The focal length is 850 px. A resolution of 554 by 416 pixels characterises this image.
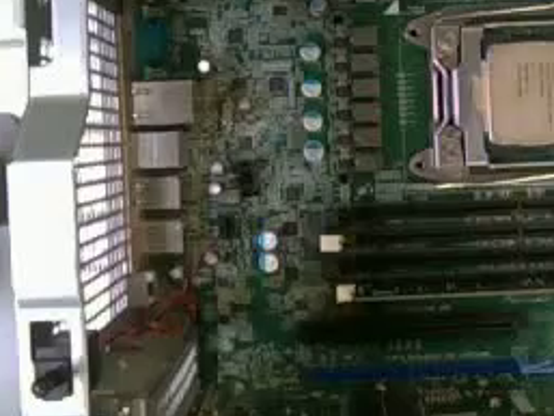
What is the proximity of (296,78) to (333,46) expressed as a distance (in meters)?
0.02

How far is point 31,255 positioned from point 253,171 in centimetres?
15.6

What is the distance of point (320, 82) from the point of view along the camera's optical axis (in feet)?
1.16

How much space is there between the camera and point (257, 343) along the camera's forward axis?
366 mm

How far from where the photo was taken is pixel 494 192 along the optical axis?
0.35 metres

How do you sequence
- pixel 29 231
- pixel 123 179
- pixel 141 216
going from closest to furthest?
pixel 29 231 < pixel 123 179 < pixel 141 216

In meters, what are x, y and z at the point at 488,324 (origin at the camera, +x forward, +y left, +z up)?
(0.357, -0.089, -0.049)

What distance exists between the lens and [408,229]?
35.3 cm

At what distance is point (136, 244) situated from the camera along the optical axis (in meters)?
0.34

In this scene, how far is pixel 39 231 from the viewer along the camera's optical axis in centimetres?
21.2

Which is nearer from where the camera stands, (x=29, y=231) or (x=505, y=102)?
(x=29, y=231)

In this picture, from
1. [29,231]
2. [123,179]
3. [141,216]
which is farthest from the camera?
[141,216]

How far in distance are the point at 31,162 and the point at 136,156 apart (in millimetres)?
123

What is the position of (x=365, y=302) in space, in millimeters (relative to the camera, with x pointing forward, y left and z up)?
(360, -38, -40)

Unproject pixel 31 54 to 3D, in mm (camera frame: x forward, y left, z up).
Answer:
(225, 65, 41)

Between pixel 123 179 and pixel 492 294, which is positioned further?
pixel 492 294

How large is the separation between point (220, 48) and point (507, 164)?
12.9 centimetres

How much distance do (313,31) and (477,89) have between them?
2.85 inches

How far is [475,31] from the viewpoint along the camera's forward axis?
34.4 cm

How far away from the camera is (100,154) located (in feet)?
0.94

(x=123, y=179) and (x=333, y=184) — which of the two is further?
(x=333, y=184)

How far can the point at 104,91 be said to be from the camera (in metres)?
0.29

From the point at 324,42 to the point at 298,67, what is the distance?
0.01 metres
